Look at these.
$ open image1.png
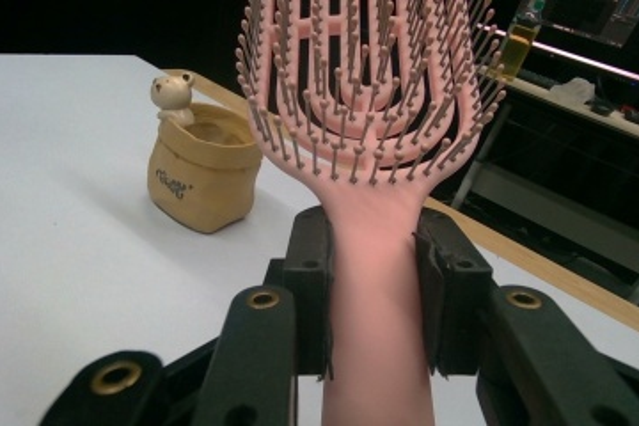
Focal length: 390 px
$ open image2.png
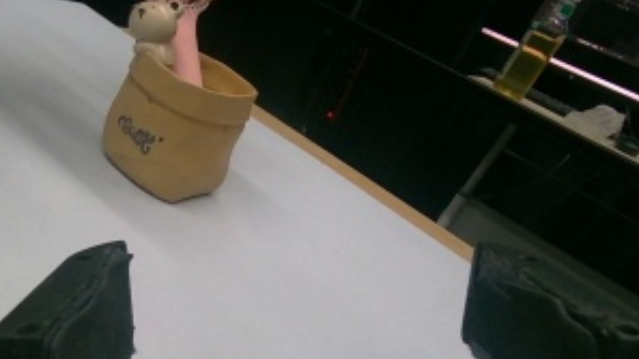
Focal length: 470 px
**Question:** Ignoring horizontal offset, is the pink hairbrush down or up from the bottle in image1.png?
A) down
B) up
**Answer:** A

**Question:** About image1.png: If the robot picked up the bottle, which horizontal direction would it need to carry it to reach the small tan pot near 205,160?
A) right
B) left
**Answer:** B

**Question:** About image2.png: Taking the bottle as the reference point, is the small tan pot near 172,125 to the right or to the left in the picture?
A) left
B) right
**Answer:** A

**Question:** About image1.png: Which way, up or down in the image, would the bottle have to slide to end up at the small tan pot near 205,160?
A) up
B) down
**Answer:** B

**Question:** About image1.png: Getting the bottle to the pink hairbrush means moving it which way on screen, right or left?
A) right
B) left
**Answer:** B

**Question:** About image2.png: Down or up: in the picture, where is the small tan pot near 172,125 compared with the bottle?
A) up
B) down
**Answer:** B

